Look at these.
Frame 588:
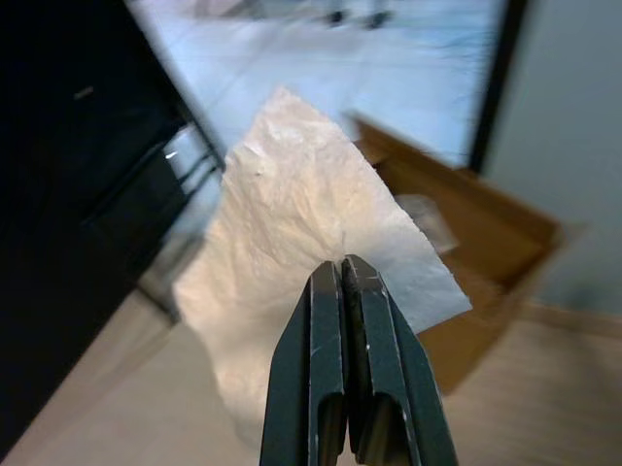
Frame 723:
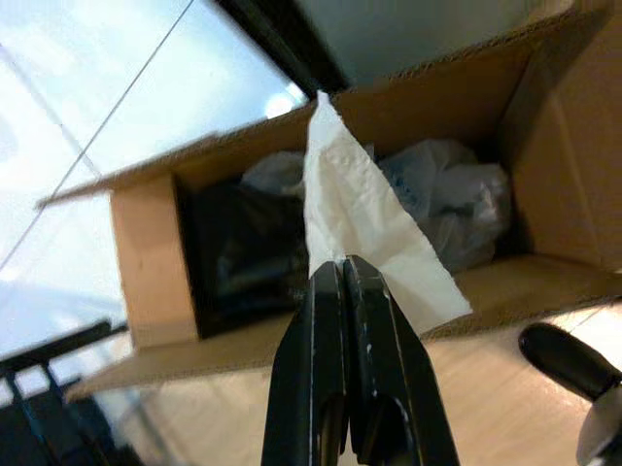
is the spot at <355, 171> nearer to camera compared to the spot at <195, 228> Yes
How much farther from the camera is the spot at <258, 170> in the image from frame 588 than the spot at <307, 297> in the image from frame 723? 0.055 metres
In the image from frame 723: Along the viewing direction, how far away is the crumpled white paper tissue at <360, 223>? 0.124 metres
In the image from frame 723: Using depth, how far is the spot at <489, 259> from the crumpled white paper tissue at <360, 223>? 0.378 metres
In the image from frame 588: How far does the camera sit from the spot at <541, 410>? 0.836 metres
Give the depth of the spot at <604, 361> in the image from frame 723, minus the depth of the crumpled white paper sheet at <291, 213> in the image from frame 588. 0.444 metres
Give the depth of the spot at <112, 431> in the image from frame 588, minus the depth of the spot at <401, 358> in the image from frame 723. 0.789 metres
